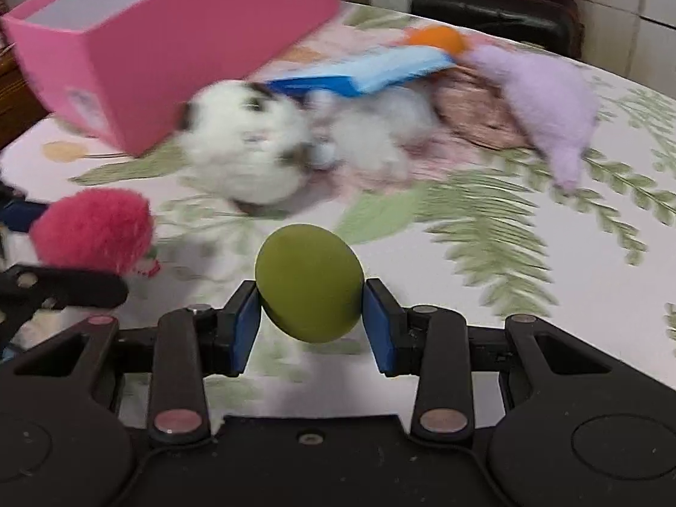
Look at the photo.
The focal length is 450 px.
Input: For a two-finger grasp, how wide is the panda plush at 243,136?
Output: 6.9 cm
Input: I'd like the distance from the camera to the olive-green egg-shaped sponge at 307,273.
Output: 13.5 cm
Input: distance from the lilac plush toy at 548,95 to the olive-green egg-shaped sponge at 307,273?
Output: 20.2 cm
